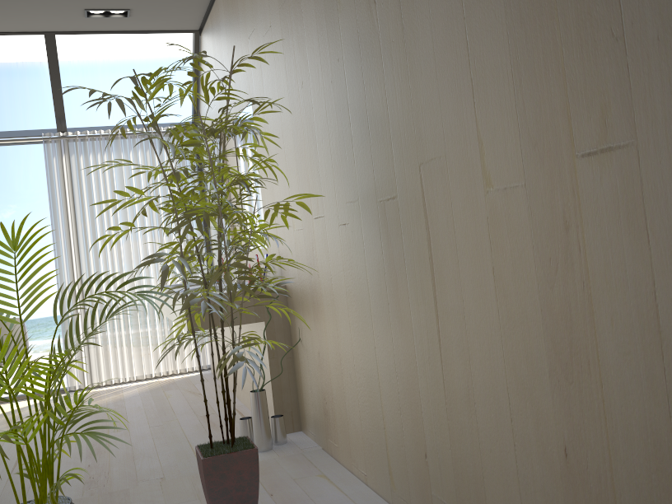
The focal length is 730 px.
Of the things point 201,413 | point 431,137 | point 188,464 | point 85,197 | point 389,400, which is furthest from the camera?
point 85,197

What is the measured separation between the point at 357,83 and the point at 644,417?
1575 millimetres

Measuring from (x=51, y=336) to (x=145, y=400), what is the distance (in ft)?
37.0

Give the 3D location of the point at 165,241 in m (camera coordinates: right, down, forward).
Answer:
(-1.43, -0.09, 6.16)

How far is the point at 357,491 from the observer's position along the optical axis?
287 centimetres

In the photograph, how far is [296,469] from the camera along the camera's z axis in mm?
3246

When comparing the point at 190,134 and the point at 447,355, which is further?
the point at 190,134

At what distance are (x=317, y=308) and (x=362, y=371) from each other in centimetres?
58

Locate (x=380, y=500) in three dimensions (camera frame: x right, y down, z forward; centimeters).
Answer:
(16, 92, 274)

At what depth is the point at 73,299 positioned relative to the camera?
19.4ft

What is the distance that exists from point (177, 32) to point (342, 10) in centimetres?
340

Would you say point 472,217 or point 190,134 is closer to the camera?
point 472,217

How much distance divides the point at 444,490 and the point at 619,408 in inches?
37.5

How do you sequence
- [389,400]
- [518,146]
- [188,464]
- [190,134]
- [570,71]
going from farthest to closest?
[188,464], [389,400], [190,134], [518,146], [570,71]

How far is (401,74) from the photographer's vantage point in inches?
85.9

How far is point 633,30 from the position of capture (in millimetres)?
1241

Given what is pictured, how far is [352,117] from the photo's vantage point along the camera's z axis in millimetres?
2626

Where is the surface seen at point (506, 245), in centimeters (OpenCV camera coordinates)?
(41, -1, 172)

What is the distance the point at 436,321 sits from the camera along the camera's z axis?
2146mm

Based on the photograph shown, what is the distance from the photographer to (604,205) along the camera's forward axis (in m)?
1.37

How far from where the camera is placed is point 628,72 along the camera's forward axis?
1266 mm

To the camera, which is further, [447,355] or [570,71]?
[447,355]

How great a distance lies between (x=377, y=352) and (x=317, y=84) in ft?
3.69
